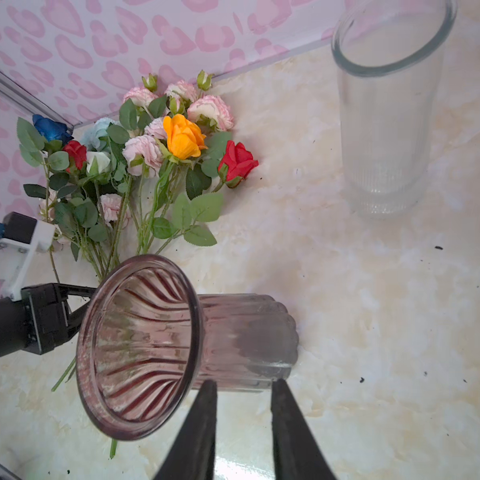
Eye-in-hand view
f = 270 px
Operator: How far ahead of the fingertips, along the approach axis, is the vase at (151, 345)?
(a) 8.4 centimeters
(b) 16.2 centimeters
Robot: a
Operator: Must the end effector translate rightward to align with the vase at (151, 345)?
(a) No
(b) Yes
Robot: a
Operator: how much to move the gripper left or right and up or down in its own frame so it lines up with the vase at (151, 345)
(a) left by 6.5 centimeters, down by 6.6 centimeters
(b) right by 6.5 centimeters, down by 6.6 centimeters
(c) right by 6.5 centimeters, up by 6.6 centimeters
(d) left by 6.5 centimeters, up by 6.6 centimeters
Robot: a
